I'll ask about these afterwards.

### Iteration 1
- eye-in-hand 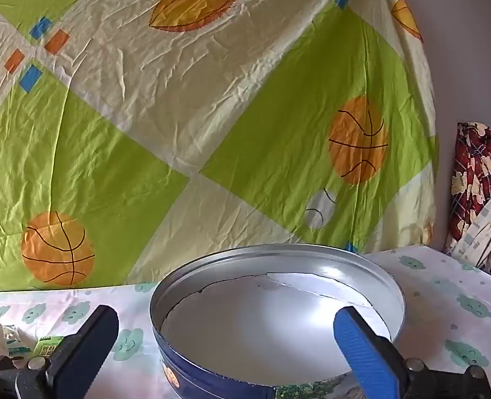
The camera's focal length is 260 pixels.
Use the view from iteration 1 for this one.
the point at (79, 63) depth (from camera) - 30 cm
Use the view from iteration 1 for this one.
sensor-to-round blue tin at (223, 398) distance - 14 cm

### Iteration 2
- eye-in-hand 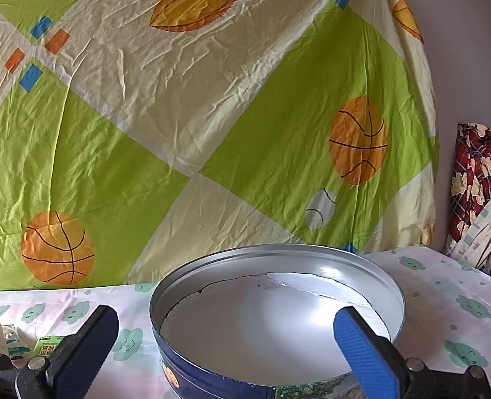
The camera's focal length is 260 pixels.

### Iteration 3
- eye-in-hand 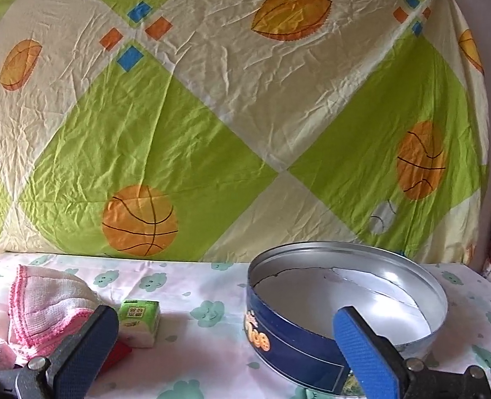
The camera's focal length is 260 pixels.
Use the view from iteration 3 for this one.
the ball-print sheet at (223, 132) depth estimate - 40 cm
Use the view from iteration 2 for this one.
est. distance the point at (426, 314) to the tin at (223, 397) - 29 cm

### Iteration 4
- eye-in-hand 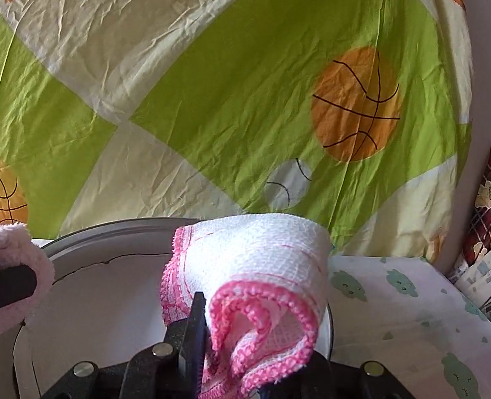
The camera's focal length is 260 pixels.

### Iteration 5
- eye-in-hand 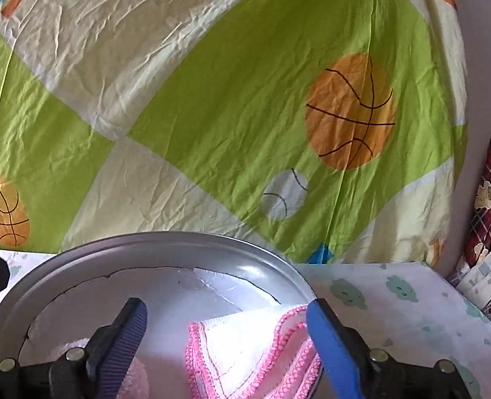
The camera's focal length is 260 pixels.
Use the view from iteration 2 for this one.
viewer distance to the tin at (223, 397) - 14 cm

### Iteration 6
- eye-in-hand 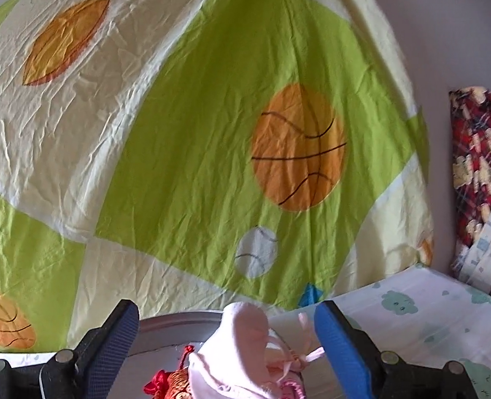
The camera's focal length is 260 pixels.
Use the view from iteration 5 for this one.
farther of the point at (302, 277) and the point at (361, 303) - the point at (361, 303)
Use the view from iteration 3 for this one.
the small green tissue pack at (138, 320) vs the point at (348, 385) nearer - the point at (348, 385)
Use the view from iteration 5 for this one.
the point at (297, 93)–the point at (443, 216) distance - 29 cm
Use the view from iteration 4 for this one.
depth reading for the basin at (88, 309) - 20 cm
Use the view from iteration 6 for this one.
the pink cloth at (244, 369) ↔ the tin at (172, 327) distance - 19 cm
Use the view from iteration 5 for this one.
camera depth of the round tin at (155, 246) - 29 cm
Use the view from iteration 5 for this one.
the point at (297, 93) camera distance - 31 cm
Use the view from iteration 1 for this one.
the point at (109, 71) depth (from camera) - 31 cm
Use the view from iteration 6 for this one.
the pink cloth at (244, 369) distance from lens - 13 cm
